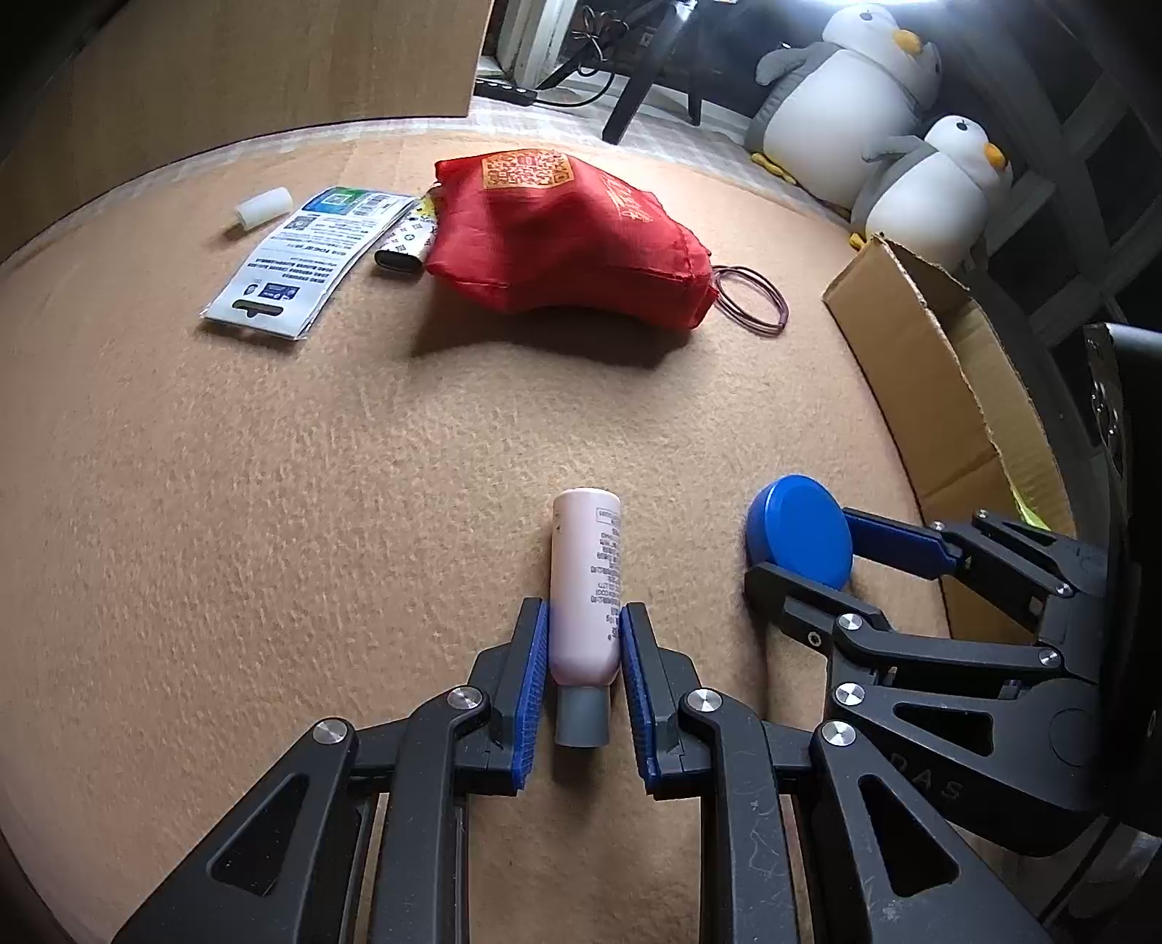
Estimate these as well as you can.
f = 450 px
Prompt: Identify the one closer to the camera: the little white cylinder or the pink tube. Answer in JSON.
Response: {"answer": "pink tube"}

Prompt: Please tell me the depth of the printed blue-and-white packet as seen from the camera. In inches, please. Answer in JSON.
Response: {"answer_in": 6}

Prompt: In this image, is the pink tube narrower than 2 inches? Answer in JSON.
Response: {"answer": true}

